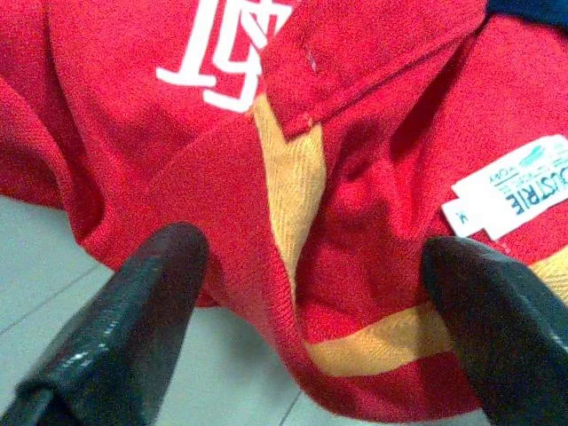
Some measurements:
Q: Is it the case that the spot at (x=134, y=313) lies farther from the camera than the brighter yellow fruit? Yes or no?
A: I'd need a view that shows the brighter yellow fruit, and this one doesn't.
Q: In this picture, how far from the camera is the spot at (x=106, y=139)?
A: 124 mm
Q: Find the white label and give the pixel.
A: (x=519, y=182)
